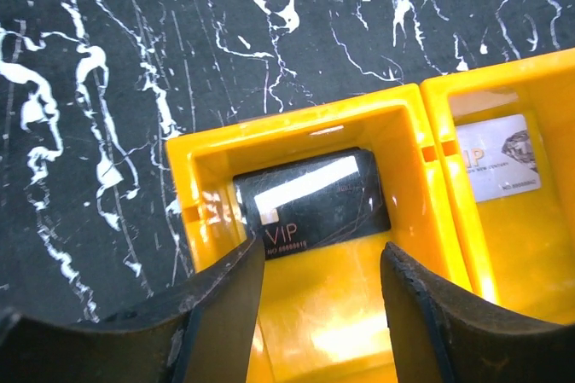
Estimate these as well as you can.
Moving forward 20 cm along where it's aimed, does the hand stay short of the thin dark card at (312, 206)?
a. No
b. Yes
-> a
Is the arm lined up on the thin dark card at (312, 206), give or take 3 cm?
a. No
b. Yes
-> a
